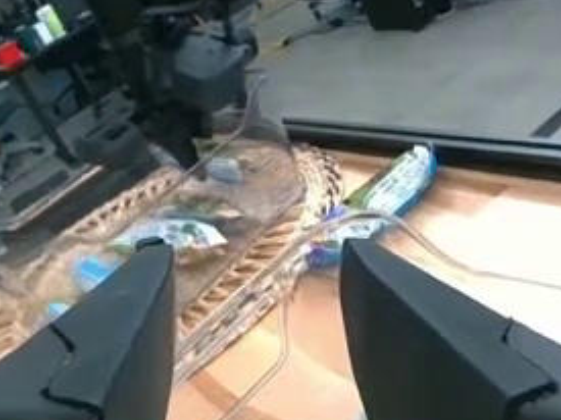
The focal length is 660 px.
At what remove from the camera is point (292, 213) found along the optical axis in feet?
1.76

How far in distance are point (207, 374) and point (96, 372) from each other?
36.2cm

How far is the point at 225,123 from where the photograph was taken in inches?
22.79

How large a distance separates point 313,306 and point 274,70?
4105 mm

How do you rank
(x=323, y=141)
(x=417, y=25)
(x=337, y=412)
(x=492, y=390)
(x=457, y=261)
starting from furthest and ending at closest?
1. (x=417, y=25)
2. (x=323, y=141)
3. (x=457, y=261)
4. (x=337, y=412)
5. (x=492, y=390)

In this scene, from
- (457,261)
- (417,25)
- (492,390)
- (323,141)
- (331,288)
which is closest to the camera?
(492,390)

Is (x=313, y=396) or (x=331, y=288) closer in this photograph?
(x=313, y=396)

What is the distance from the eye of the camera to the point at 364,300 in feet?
0.32

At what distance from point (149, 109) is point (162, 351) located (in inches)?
18.05

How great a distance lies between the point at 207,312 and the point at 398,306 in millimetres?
386

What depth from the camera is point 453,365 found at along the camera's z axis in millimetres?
73

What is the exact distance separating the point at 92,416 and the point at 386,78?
11.078ft

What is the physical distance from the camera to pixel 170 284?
91mm

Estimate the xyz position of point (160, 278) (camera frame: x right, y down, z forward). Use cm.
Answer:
(-1.6, 0.9, 8.9)

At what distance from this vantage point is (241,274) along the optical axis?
19.15 inches

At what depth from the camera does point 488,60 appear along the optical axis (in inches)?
116.81

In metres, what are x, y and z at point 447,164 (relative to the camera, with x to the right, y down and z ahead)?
(0.119, -0.034, 0.496)

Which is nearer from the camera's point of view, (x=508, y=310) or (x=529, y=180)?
(x=508, y=310)

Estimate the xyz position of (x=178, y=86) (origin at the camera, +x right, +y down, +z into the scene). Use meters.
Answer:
(-0.080, -0.096, 0.507)

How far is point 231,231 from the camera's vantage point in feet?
1.75

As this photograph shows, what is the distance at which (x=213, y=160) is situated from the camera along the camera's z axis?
0.56 meters

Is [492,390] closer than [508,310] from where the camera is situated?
Yes

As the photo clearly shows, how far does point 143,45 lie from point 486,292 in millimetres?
302
